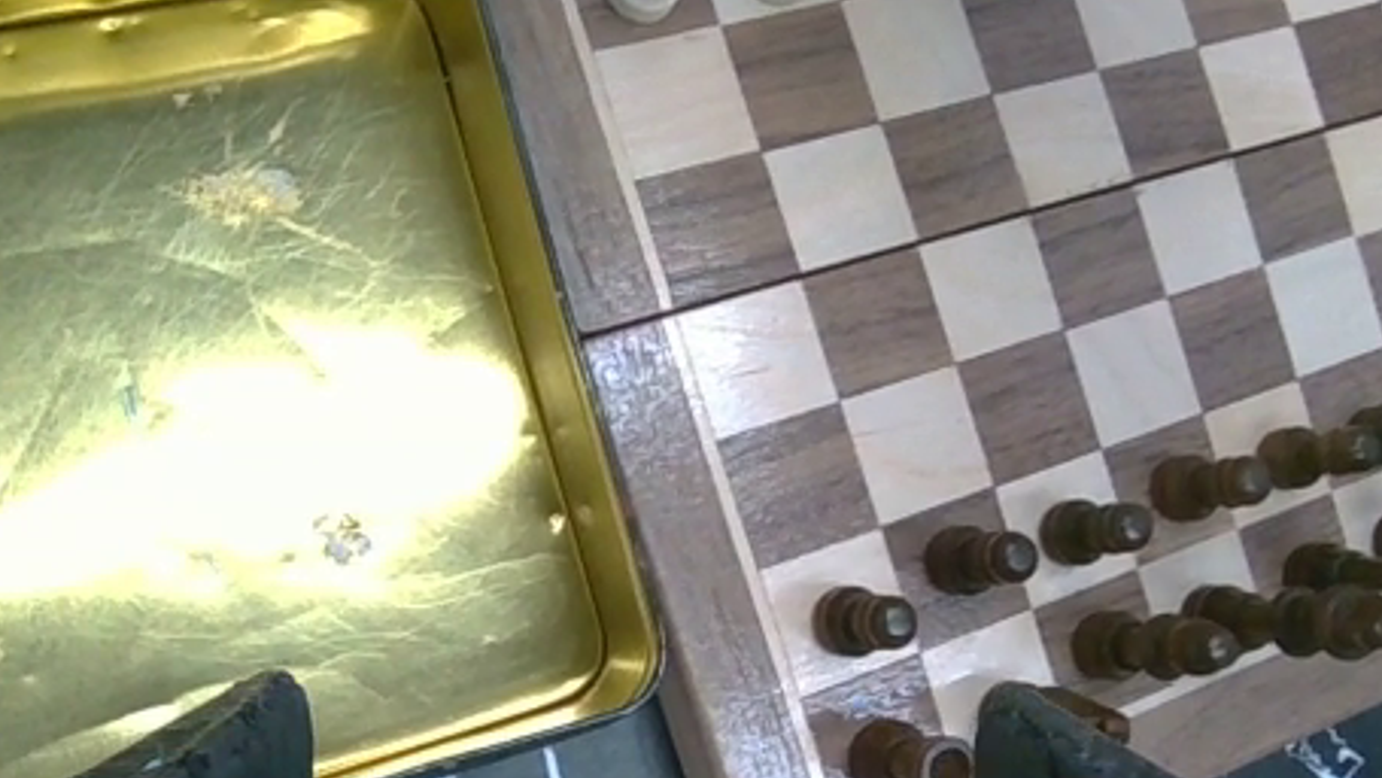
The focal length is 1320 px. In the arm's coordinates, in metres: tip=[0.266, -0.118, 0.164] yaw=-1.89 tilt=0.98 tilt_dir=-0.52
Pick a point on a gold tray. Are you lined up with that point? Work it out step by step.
Gold tray: pixel (7, 220)
Going straight down, the gripper lands at: (452, 679)
Error right in the image ≈ -0.093 m
Error up in the image ≈ 0.094 m
Image right, in the arm's axes = (cos(yaw), sin(yaw)) = (cos(-1.89), sin(-1.89)) = (-0.314, -0.949)
Image up, in the arm's axes = (-sin(yaw), cos(yaw)) = (0.949, -0.314)
Move = error right · image right + error up · image up = -0.093 · (-0.314, -0.949) + 0.094 · (0.949, -0.314) = (0.118, 0.059) m
Target = tip + move = (0.266, -0.118) + (0.118, 0.059) = (0.384, -0.059) m
Length of the move = √(0.118² + 0.059²) = 0.132 m
Lined up (within 0.02 m)? 0.132 ≥ 0.02, so no
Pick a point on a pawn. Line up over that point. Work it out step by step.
Pawn: pixel (973, 560)
Going straight down, the gripper lands at: (452, 679)
Error right in the image ≈ 0.107 m
Error up in the image ≈ 0.026 m
Image right, in the arm's axes = (cos(yaw), sin(yaw)) = (cos(-1.89), sin(-1.89)) = (-0.314, -0.949)
Image up, in the arm's axes = (-sin(yaw), cos(yaw)) = (0.949, -0.314)
Move = error right · image right + error up · image up = 0.107 · (-0.314, -0.949) + 0.026 · (0.949, -0.314) = (-0.009, -0.110) m
Target = tip + move = (0.266, -0.118) + (-0.009, -0.110) = (0.257, -0.228) m
Length of the move = √((-0.009)² + (-0.110)²) = 0.110 m
Lined up before the move (within 0.02 m)? 0.110 ≥ 0.02, so no
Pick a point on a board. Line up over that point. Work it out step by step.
Board: pixel (1098, 202)
Going straight down, the gripper lands at: (452, 679)
Error right in the image ≈ 0.149 m
Error up in the image ≈ 0.114 m
Image right, in the arm's axes = (cos(yaw), sin(yaw)) = (cos(-1.89), sin(-1.89)) = (-0.314, -0.949)
Image up, in the arm's axes = (-sin(yaw), cos(yaw)) = (0.949, -0.314)
Move = error right · image right + error up · image up = 0.149 · (-0.314, -0.949) + 0.114 · (0.949, -0.314) = (0.061, -0.177) m
Target = tip + move = (0.266, -0.118) + (0.061, -0.177) = (0.327, -0.295) m
Length of the move = √(0.061² + (-0.177)²) = 0.187 m
Lined up before the move (within 0.02 m)? 0.187 ≥ 0.02, so no
